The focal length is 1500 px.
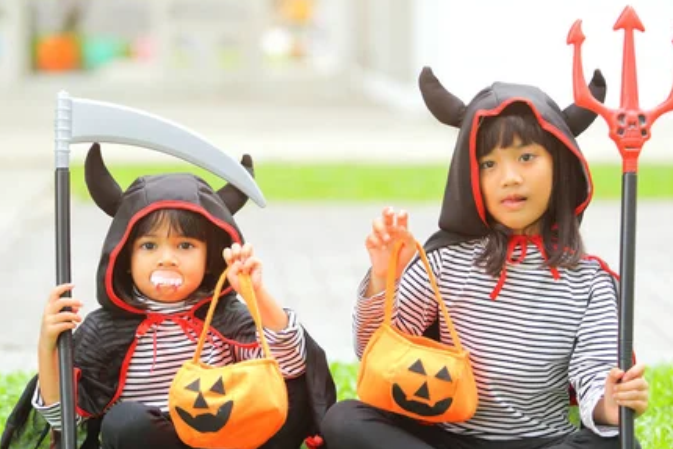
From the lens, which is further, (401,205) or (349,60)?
(349,60)

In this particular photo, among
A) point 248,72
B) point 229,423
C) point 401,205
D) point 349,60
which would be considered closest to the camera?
point 229,423

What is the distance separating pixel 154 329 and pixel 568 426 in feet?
3.59

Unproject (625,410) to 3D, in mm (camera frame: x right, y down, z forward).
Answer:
(668, 431, 3473)

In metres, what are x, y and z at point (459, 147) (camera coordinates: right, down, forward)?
(0.30, -0.19, 3.71)

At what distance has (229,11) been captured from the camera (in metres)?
20.6

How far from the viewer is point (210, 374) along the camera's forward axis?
3.53 meters

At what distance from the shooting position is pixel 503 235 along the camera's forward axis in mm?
3790

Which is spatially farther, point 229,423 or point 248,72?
point 248,72

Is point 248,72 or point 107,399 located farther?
point 248,72

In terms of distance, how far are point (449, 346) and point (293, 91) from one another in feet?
58.5

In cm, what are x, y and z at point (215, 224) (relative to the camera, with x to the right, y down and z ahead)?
(-31, 0, 380)

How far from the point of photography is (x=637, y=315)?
6.64 m

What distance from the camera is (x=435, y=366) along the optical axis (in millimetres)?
3516

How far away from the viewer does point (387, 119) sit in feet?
55.9

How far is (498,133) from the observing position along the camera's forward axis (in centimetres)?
370

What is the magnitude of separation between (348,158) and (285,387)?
9.10 metres

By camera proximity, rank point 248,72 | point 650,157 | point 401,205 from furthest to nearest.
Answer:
point 248,72, point 650,157, point 401,205

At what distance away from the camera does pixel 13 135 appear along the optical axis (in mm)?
14597

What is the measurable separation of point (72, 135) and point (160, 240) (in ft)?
1.17

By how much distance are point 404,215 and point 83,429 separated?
1.05m

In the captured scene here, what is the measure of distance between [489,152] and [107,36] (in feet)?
76.7

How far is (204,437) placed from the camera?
357cm
